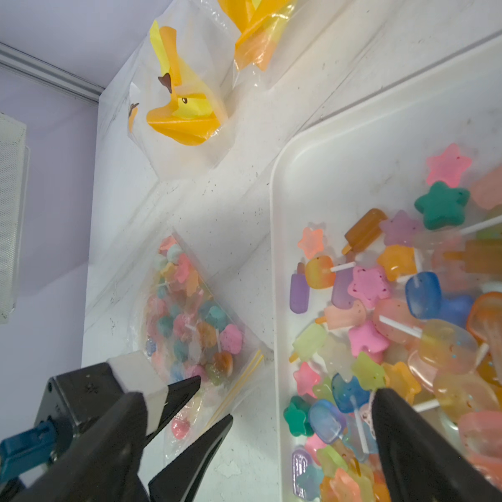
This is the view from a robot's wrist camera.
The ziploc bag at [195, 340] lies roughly 201 mm from the fingertips.
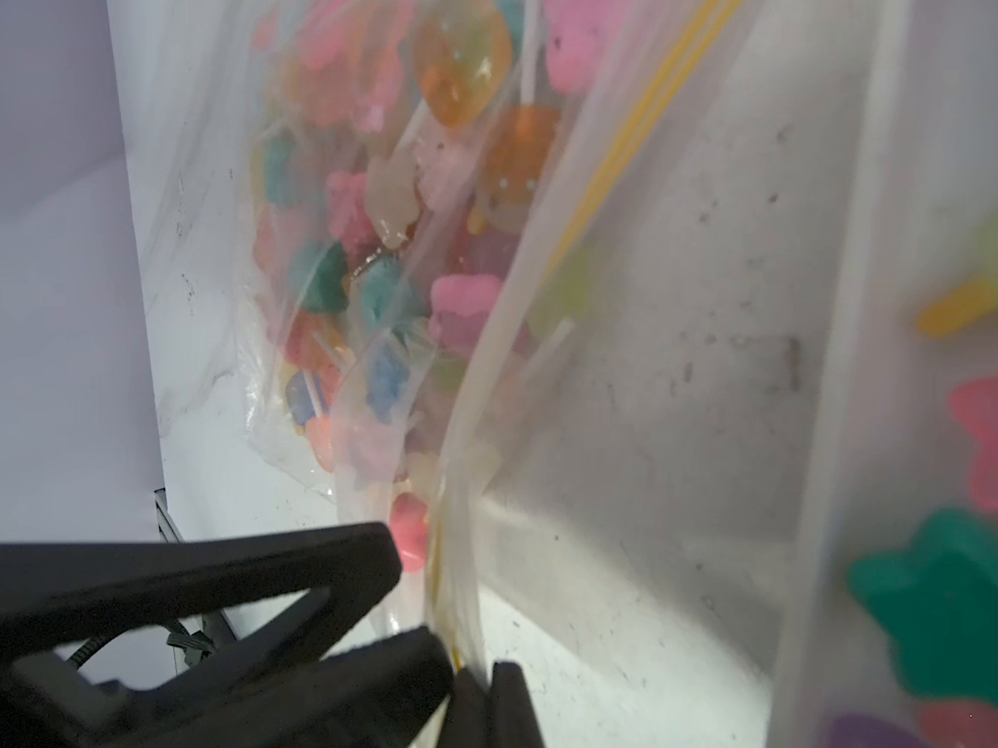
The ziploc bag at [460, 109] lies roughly 113 mm from the fingertips.
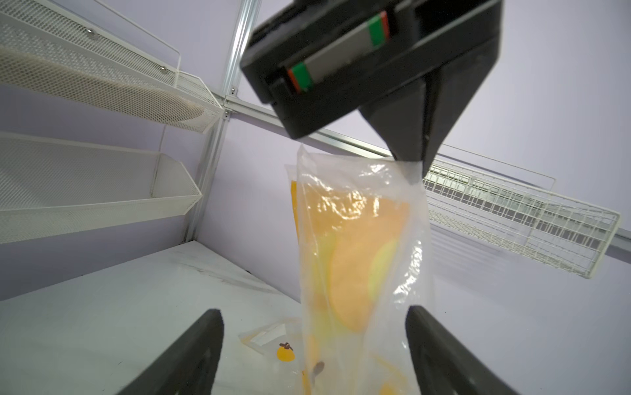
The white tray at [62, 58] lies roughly 337 mm from the fingertips.
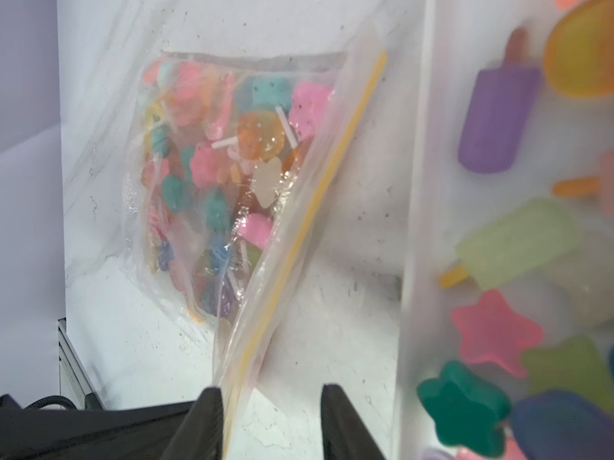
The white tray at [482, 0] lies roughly 127 mm from the fingertips.
